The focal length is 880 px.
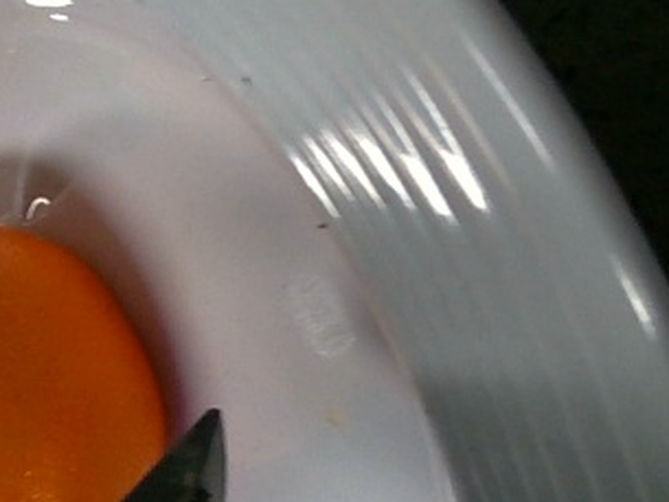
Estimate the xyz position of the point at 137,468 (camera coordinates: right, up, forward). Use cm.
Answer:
(-3.1, -3.4, 13.9)

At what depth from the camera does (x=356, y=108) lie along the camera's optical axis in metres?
0.069

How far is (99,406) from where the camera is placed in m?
0.136

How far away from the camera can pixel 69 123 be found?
140 millimetres

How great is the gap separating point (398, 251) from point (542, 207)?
0.015m

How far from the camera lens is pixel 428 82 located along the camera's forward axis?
0.064 metres

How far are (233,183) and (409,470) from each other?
45 mm

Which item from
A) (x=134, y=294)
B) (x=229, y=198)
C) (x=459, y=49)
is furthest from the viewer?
(x=134, y=294)

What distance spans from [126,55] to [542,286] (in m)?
0.079

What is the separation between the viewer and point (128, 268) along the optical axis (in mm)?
143

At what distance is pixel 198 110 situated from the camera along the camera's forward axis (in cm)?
11.9

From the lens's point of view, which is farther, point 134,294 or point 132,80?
point 134,294

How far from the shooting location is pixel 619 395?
0.063m

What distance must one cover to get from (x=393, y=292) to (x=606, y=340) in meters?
0.019

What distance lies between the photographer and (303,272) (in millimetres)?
118

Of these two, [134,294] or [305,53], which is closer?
[305,53]

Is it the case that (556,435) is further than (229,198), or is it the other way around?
(229,198)

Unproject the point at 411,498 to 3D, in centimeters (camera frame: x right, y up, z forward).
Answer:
(1.0, -3.3, 11.8)

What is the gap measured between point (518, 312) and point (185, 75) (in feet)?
0.221

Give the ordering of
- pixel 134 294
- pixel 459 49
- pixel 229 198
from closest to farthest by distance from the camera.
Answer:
1. pixel 459 49
2. pixel 229 198
3. pixel 134 294

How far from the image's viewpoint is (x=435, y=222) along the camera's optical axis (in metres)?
0.068

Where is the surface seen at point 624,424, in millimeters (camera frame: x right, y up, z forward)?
(21, -13, 63)

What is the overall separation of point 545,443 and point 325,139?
30 mm
